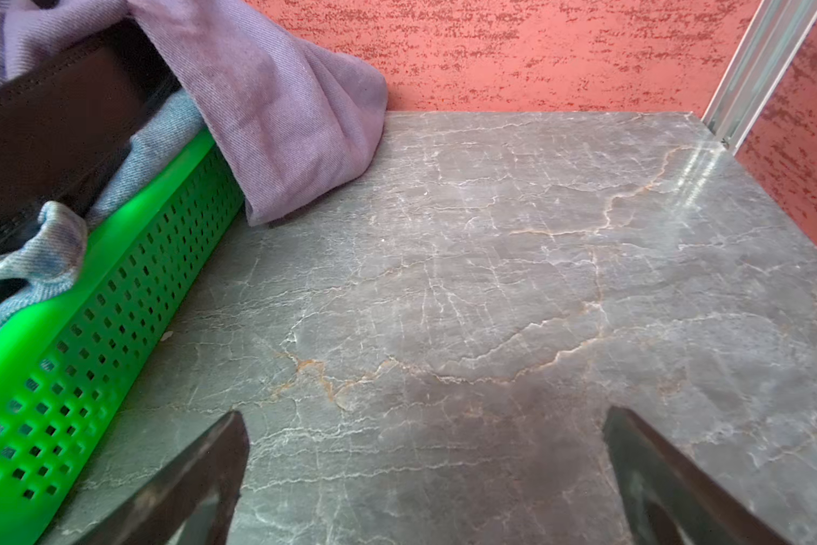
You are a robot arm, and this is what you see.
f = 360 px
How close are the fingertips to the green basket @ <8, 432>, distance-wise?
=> 16.4 cm
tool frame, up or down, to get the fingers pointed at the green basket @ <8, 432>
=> down
